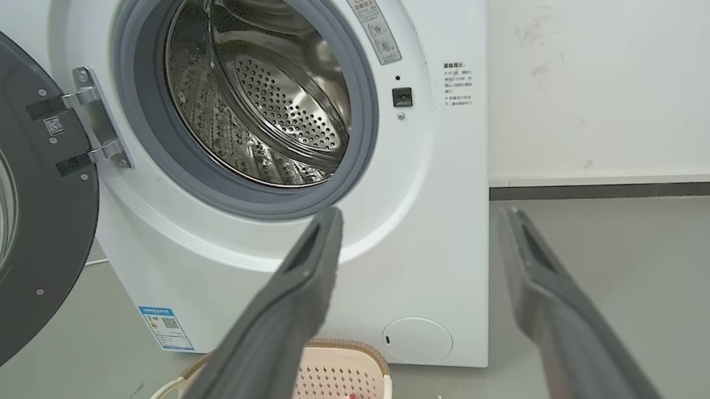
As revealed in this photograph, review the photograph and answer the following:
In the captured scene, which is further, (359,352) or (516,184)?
(516,184)

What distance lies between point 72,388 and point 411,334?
0.670 meters

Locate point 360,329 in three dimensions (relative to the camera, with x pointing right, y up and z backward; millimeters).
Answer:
(9, -210, -651)

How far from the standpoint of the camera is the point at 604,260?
0.833m

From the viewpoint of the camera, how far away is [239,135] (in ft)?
3.003

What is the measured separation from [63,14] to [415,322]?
0.615 metres

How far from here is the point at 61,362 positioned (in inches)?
35.19

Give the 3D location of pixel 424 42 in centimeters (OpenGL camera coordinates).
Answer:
(7.0, 16.2, -40.5)

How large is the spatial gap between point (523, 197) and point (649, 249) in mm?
350

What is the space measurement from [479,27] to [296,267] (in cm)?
36.9

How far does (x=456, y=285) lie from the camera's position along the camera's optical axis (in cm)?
56.1

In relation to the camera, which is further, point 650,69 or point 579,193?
point 579,193

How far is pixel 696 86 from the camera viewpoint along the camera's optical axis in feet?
2.764

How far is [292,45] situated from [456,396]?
0.737 meters

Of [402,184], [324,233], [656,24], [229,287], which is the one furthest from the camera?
[656,24]

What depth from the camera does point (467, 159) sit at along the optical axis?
1.497 feet

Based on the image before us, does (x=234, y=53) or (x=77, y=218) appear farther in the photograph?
(x=234, y=53)

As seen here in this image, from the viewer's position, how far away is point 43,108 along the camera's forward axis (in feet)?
1.697

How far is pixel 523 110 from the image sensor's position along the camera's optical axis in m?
0.980

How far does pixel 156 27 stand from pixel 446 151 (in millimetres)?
400

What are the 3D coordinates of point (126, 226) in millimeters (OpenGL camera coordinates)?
(-346, -42, -657)

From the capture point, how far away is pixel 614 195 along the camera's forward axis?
1019 mm

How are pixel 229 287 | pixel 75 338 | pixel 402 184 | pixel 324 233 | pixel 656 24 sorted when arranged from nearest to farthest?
1. pixel 324 233
2. pixel 402 184
3. pixel 229 287
4. pixel 656 24
5. pixel 75 338
